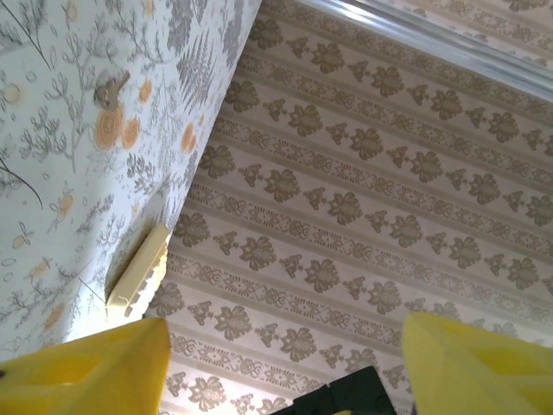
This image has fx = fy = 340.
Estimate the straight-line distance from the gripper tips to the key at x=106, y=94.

Estimated at 21.9cm.

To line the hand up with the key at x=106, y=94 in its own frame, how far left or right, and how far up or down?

It's 12.4cm to the left and 4.1cm up in the gripper's frame.

